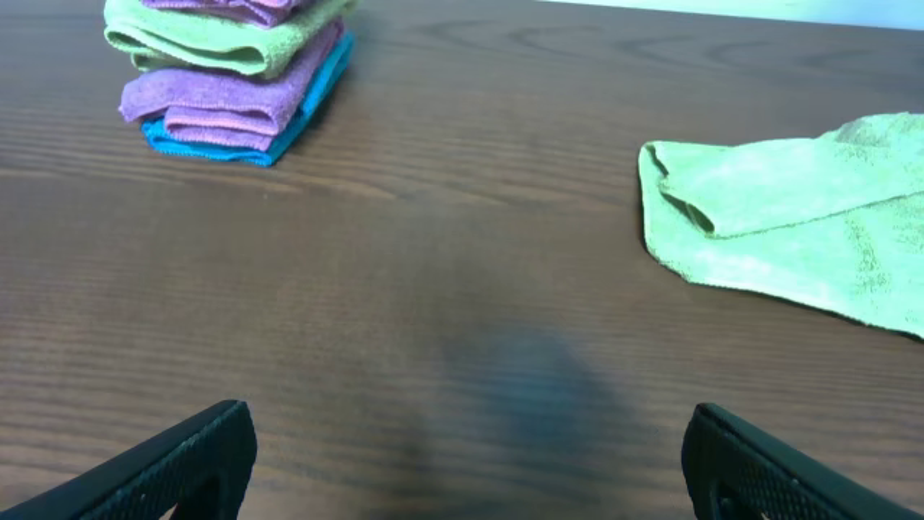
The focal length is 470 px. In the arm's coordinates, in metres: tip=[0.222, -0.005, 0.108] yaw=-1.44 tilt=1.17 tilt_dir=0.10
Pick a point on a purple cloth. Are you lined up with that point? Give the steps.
Purple cloth: at (225, 109)
Going straight down, the gripper lands: below the image
Gap right in the image ~ -0.150 m
Gap up in the image ~ 0.234 m
Image right, in the arm's axes = (cos(yaw), sin(yaw)) = (cos(-1.44), sin(-1.44)) = (0.130, -0.991)
Image up, in the arm's axes = (-sin(yaw), cos(yaw)) = (0.991, 0.130)
Move = gap right * image right + gap up * image up = -0.150 * (0.130, -0.991) + 0.234 * (0.991, 0.130) = (0.212, 0.179) m
Target = tip + move = (0.222, -0.005) + (0.212, 0.179) = (0.434, 0.174) m
Distance to move = sqrt(0.212**2 + 0.179**2) = 0.277 m
Lined up (within 0.02 m)? 0.277 >= 0.02, so no
